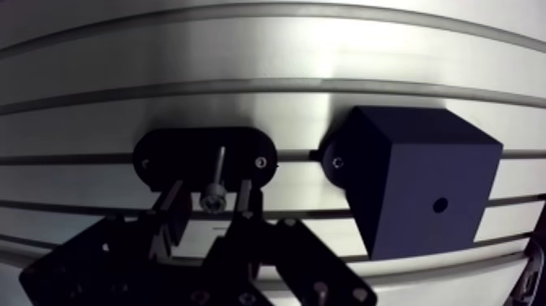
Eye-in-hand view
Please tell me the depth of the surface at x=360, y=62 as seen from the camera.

19 cm.

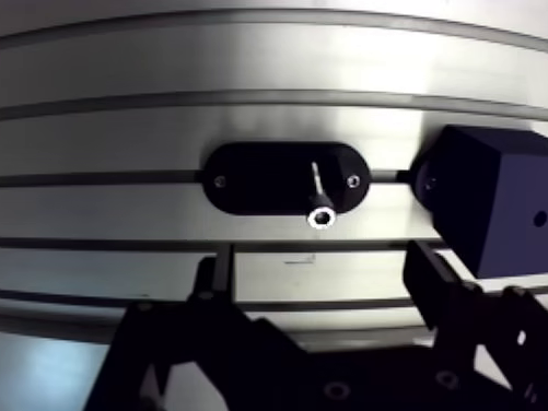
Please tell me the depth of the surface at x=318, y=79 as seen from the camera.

24 cm.

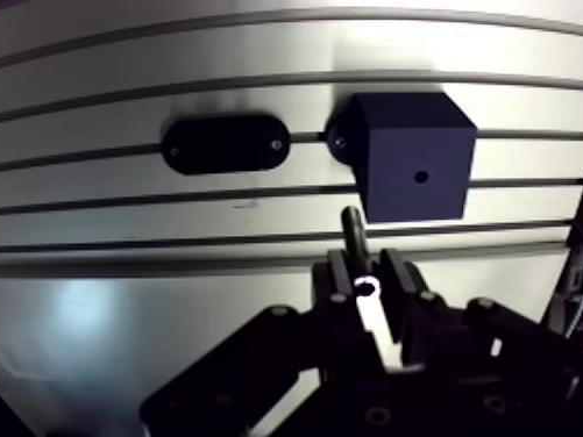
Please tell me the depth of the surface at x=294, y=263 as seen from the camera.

43 cm.

